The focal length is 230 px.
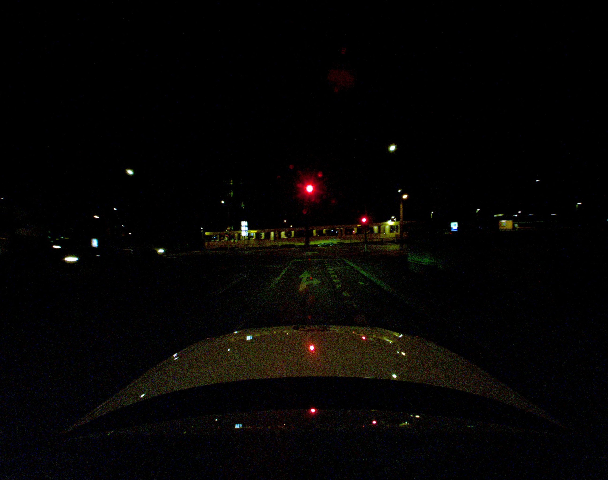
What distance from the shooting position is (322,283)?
737 cm

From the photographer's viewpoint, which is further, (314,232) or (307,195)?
(314,232)

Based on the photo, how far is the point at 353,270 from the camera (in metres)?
10.3

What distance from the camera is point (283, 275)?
911cm

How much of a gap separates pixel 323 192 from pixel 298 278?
13.2 metres

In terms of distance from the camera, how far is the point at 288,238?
1522 inches

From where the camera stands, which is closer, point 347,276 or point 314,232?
point 347,276

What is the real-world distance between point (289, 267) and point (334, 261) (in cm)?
367

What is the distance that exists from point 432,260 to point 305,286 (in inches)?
180

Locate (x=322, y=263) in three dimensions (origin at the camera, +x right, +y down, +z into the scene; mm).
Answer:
(834, 1429, 13077)

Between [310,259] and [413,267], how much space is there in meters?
8.53

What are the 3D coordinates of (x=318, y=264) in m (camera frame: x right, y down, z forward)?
(0.55, 1.43, 12.73)

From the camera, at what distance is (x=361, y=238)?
3744 centimetres

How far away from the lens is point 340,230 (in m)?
37.6

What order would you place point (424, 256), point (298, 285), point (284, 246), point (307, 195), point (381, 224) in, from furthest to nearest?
point (284, 246) → point (381, 224) → point (307, 195) → point (424, 256) → point (298, 285)

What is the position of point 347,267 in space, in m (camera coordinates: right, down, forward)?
(1.95, 1.41, 11.33)

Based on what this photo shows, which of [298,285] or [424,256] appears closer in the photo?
[298,285]

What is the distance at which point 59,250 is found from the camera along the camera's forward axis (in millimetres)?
11377

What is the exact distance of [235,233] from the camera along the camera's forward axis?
131 ft

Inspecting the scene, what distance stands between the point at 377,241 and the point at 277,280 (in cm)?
3147

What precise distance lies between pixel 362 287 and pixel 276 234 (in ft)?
108

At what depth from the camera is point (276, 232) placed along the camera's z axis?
38948 mm

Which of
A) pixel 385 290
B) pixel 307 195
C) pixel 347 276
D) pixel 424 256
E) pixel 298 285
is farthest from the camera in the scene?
pixel 307 195
